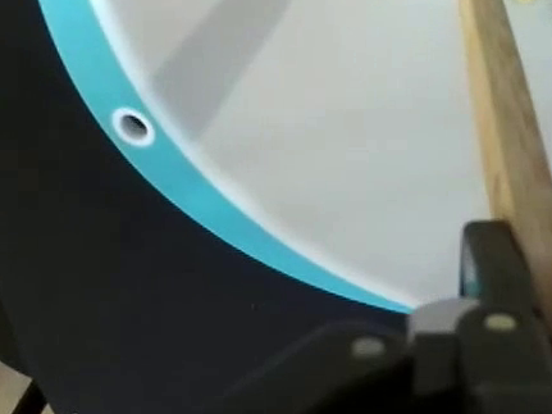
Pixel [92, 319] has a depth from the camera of 61 centimeters.
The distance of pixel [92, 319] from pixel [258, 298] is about 12 centimeters.
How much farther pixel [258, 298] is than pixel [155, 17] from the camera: 26 centimeters.
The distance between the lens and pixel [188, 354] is 60 centimeters.
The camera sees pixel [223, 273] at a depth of 55 centimeters.
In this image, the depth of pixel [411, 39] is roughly 34 centimeters.
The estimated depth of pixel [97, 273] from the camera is 59 centimeters.
